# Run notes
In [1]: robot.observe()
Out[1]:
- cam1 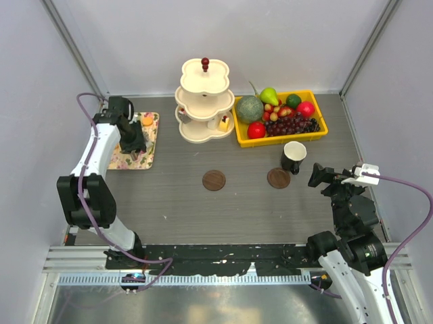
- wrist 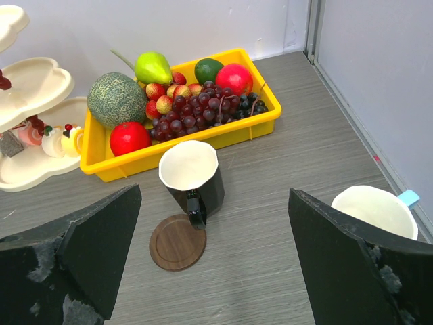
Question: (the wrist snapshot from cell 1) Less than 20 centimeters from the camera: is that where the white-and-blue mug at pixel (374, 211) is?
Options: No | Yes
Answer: No

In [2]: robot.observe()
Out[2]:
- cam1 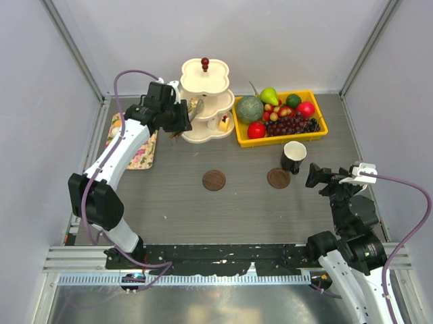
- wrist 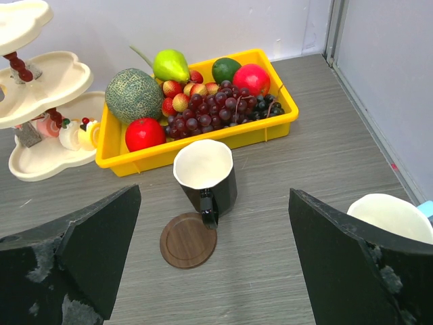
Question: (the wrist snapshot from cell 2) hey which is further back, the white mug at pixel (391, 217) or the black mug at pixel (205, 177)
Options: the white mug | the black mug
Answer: the black mug

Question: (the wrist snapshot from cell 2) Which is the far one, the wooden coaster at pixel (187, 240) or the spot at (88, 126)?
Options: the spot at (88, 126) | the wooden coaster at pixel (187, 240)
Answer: the spot at (88, 126)

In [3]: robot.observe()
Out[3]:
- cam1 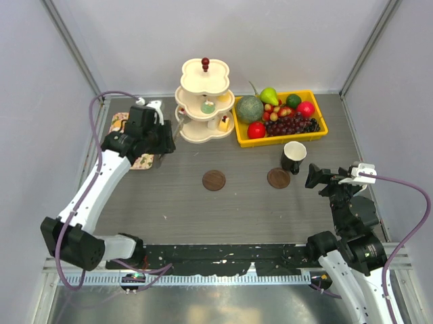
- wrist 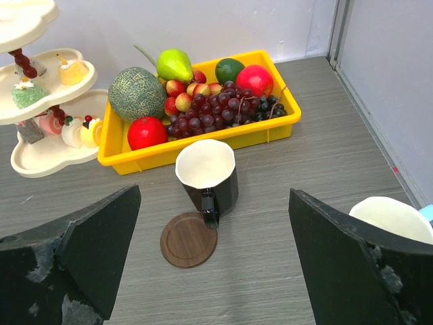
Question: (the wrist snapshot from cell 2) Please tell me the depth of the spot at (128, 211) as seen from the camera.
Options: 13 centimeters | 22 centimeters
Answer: 13 centimeters

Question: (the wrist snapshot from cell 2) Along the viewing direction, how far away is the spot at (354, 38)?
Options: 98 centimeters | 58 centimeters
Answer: 58 centimeters

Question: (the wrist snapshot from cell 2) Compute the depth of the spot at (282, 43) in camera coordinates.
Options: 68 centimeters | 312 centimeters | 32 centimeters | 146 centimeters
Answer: 68 centimeters

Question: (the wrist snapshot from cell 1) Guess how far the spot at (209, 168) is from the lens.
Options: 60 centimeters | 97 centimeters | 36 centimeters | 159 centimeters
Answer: 36 centimeters

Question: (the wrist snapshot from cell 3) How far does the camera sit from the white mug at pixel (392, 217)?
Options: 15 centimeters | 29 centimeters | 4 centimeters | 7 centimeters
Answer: 29 centimeters

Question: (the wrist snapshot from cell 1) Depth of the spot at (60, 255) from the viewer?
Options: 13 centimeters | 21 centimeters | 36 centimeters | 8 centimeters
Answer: 8 centimeters

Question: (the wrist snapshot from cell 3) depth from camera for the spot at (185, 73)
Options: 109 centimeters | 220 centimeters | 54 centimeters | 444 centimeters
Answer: 54 centimeters

